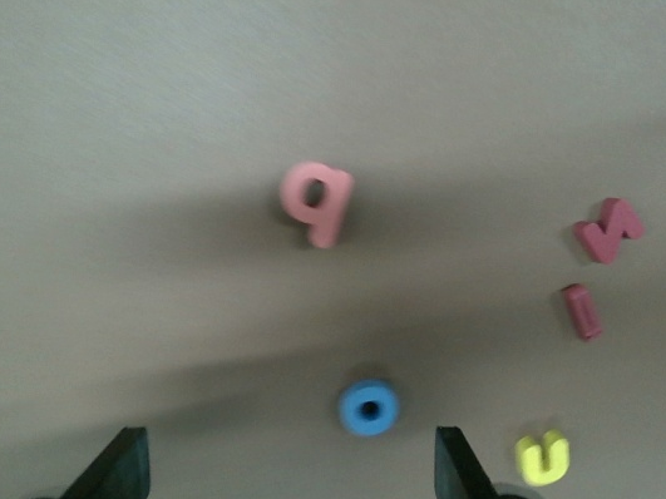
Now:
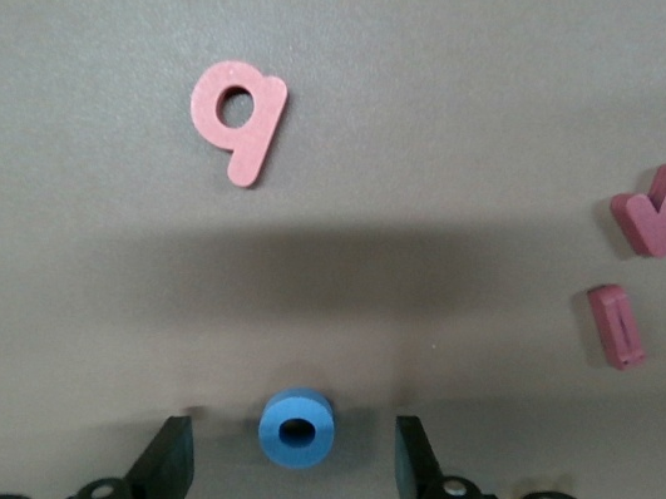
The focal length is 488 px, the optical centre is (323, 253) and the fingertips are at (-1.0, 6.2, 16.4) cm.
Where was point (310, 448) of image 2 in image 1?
[380, 420]
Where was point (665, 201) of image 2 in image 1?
[609, 225]
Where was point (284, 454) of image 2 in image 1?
[360, 426]
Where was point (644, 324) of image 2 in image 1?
[600, 308]
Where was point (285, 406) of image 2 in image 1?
[359, 395]
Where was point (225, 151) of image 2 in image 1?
[307, 224]
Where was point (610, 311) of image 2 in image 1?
[577, 303]
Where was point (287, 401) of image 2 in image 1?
[361, 391]
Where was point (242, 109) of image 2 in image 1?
[318, 192]
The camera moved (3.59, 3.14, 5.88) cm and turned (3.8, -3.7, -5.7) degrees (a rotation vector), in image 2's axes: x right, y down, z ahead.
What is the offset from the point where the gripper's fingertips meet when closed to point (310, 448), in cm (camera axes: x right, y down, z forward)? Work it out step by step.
Same point in image 1: (380, 420)
Lens distortion: small
Without the rotation = (380, 420) rotated by (-3.8, 3.7, 5.7) degrees = (395, 465)
Shift in x = 395 - 310 = 85 px
Pixels from centre = 395 - 323 = 72 px
Depth = (focal length * move right - pixels from centre * move ahead) / shift = (488 * 3.59 - 72 * 5.88) / 85 = (1751.92 - 423.36) / 85 = 1328.56 / 85 = 15.6 cm
Right of the camera = (x - centre x) * depth / focal length = (310 - 323) * 15.6 / 488 = -0.4 cm
Down from the camera = (y - centre y) * depth / focal length = (448 - 253) * 15.6 / 488 = 6.2 cm
Offset = (right, down, depth) - fingertips = (-0.4, 6.2, 15.6) - (-1.0, 6.2, 16.4) = (0.6, 0.0, -0.8) cm
Between the fingers? yes
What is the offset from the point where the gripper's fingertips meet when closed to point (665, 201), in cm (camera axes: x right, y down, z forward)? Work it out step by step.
Same point in image 1: (609, 225)
Lens distortion: small
Without the rotation = (609, 225) rotated by (-3.8, 3.7, 5.7) degrees = (653, 288)
Shift in y = 288 - 201 = 87 px
Pixels from centre = 288 - 253 = 35 px
Depth = (focal length * move down - pixels from centre * move ahead) / shift = (488 * 3.14 - 35 * 5.88) / 87 = (1532.32 - 205.8) / 87 = 1326.52 / 87 = 15.2 cm
Right of the camera ~ 10.8 cm
Down from the camera ~ -1.7 cm
Offset = (right, down, depth) - fingertips = (10.8, -1.7, 15.2) - (-1.0, 6.2, 16.4) = (11.8, -7.9, -1.2) cm
Between the fingers? no
